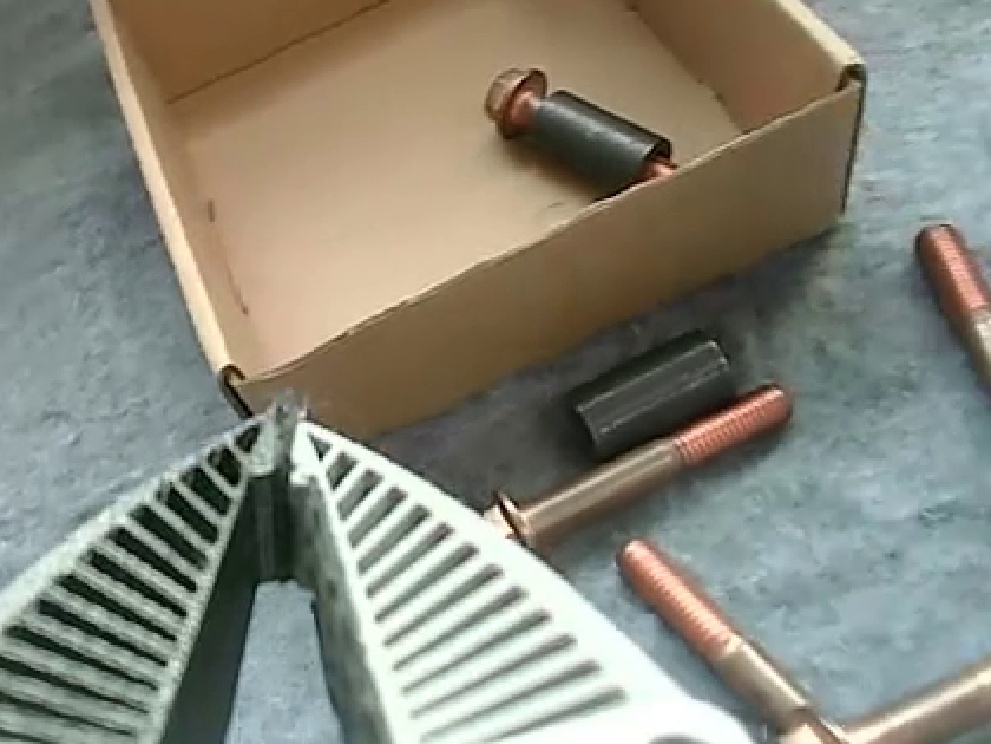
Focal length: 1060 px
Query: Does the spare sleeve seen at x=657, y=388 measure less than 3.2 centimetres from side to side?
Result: Yes.
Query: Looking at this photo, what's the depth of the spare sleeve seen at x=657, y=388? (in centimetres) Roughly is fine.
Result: Approximately 23 centimetres.
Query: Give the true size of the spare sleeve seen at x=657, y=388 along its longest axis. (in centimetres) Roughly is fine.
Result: Approximately 3 centimetres.
